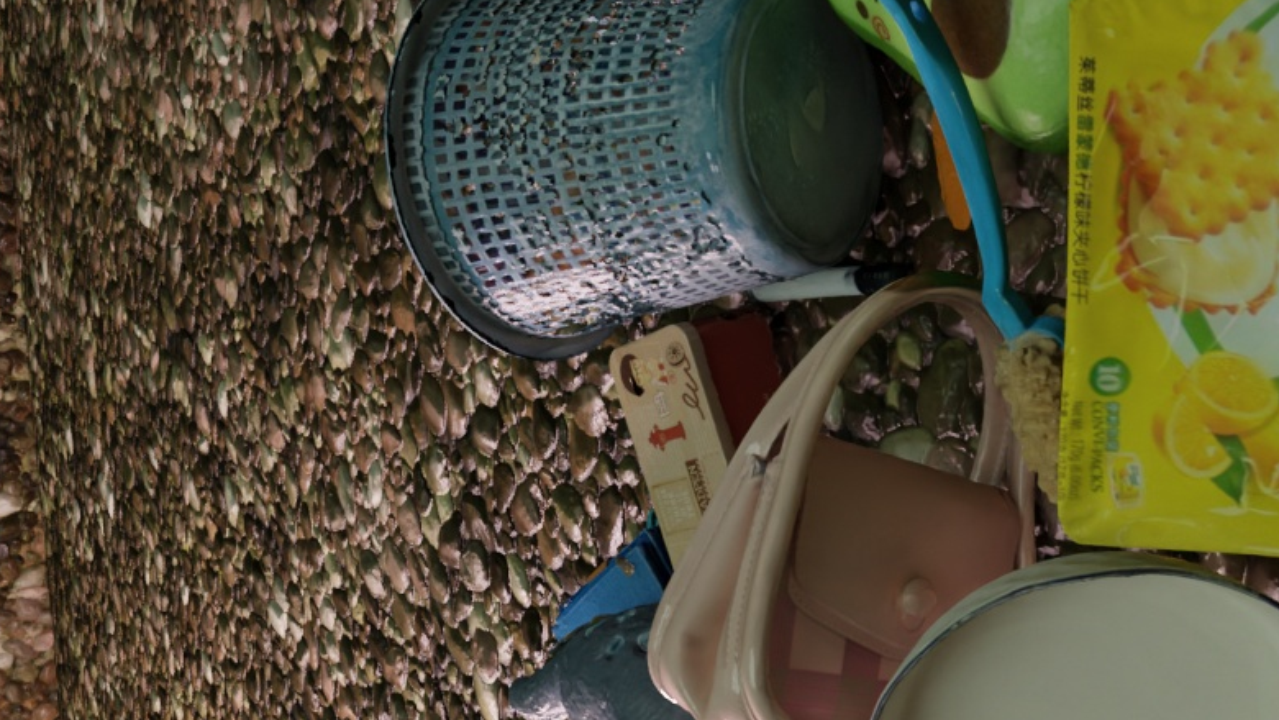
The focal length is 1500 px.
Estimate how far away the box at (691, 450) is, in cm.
90.4
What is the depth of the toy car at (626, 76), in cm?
96.1
